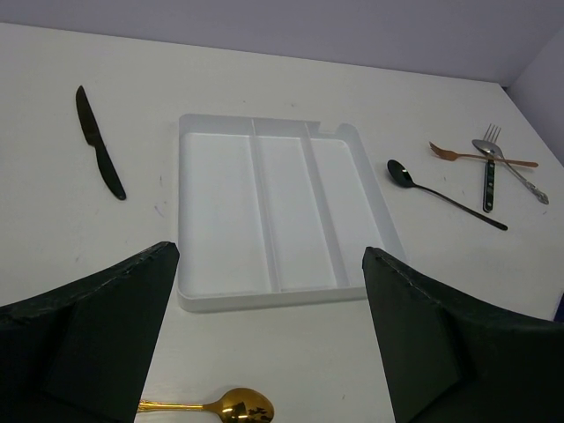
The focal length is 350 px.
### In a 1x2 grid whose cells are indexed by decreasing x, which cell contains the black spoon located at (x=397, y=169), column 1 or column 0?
Column 0

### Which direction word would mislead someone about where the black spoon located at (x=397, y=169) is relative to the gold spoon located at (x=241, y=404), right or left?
Left

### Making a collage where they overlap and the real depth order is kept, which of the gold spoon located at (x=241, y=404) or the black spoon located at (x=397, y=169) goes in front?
The gold spoon

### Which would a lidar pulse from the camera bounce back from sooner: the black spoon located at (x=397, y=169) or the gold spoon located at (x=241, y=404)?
The gold spoon

